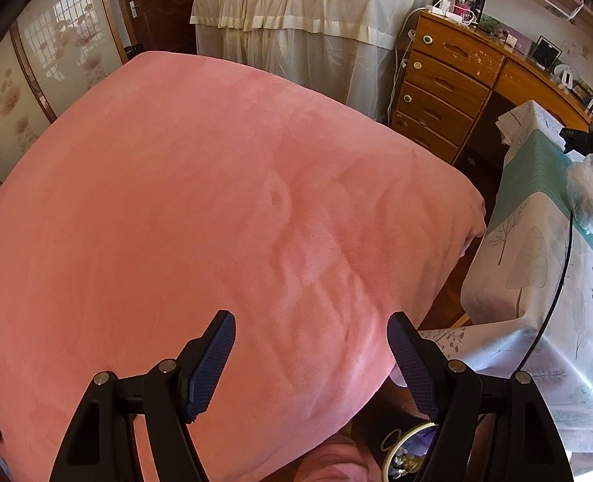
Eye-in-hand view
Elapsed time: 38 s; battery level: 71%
### How far from the camera would you say the pink blanket at 202,217 is (m)? Tell me briefly.
I'd estimate 0.348 m.

### Need depth of the spot at 373,238 from the camera. [m] Tell me briefly.
Roughly 0.315 m.

### the depth at the spot at 293,361 (m)? Tell me briefly.
It's 0.257 m away.

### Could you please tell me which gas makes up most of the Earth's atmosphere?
Nitrogen makes up most of the Earth's atmosphere.

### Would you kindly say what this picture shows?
It shows a room with a large pink-covered surface, a wooden desk with drawers and a cloth-covered table, viewed from behind a black two-fingered gripper.

### Please compare the spot at 206,161 and the spot at 507,255 and say which is nearer to the camera. Tell me briefly.
The spot at 507,255 is nearer.

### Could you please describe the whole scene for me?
This is an indoor room seen from above, with a wide surface covered in smooth pink fabric filling most of the view. A wooden desk with drawers stands at the upper right, near a table draped with a patterned cloth, and pale curtains hang at the back. Two black gripper fingers reach in from the bottom edge.

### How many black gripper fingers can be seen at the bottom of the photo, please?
There are two black gripper fingers.

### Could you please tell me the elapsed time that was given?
38 seconds

